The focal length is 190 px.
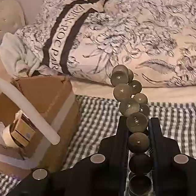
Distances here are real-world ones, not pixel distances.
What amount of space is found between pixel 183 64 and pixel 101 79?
0.990 feet

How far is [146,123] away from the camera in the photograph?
12.4 cm

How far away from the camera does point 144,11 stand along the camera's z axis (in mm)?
714

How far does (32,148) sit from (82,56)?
417 mm

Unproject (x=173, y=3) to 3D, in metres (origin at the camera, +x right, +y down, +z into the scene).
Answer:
(0.327, -0.423, 0.718)

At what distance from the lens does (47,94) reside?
60.6cm

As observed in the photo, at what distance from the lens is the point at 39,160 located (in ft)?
1.24

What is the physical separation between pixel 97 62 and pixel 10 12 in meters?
1.39

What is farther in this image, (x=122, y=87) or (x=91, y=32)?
(x=91, y=32)

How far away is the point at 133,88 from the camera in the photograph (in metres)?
0.14

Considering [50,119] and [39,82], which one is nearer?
[50,119]

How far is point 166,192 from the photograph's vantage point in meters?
0.06

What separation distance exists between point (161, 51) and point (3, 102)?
559mm

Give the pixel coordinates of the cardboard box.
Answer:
(46, 100)

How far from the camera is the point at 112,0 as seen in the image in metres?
0.99

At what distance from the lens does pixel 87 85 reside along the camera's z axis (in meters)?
0.78

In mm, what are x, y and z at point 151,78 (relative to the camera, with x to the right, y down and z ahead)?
(184, -65, 629)

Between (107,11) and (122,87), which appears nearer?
(122,87)
